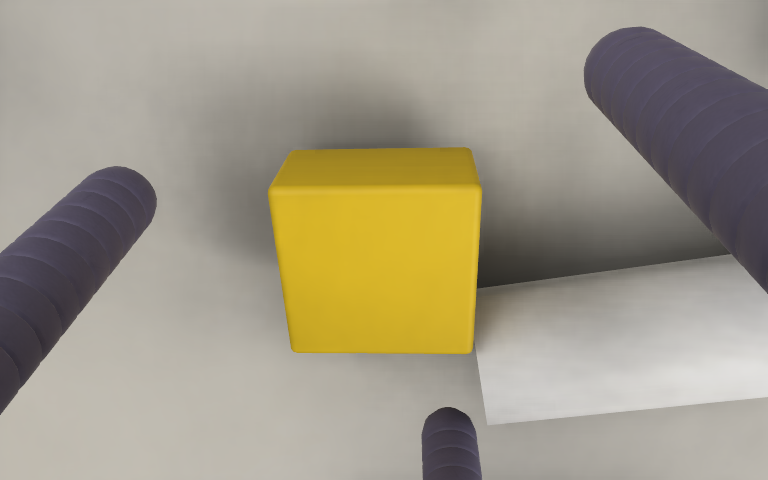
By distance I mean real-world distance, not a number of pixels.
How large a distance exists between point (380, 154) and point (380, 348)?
0.170 feet

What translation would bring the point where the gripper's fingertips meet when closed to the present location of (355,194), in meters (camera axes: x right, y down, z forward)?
(-0.009, -0.012, -0.017)

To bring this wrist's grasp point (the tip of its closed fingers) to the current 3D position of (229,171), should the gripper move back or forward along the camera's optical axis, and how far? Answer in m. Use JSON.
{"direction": "forward", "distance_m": 0.025}

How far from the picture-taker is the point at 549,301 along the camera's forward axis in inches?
6.08

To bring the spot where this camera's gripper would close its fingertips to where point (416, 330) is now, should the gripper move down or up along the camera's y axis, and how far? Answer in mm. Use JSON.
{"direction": "down", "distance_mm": 22}

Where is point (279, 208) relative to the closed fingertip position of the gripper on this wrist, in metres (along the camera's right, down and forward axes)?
(-0.027, -0.009, -0.014)

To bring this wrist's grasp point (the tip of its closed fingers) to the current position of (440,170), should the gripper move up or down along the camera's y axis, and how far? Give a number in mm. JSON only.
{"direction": "up", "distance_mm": 18}

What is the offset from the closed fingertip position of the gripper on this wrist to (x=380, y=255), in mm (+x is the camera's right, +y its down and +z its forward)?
(-3, 2, -9)

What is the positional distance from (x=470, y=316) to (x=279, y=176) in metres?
0.06

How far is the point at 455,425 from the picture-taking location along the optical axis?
160 mm

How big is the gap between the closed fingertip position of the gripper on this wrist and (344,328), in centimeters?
2.5

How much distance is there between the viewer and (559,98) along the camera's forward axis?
0.15 m

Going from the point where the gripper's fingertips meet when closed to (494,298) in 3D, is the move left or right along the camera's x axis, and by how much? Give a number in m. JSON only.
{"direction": "right", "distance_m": 0.030}

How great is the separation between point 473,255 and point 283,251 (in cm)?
4.6

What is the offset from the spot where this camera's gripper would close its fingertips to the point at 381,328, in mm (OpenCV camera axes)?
(-3, 22, 2)

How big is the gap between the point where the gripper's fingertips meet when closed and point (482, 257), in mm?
47

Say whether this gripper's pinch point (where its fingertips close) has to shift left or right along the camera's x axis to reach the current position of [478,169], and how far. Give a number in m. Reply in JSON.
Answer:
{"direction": "right", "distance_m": 0.026}

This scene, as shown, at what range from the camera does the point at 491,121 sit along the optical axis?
0.15m

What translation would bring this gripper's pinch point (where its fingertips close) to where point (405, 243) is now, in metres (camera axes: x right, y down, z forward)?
(0.003, -0.001, -0.011)

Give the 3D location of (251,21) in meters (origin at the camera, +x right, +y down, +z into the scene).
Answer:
(-0.035, -0.059, 0.145)
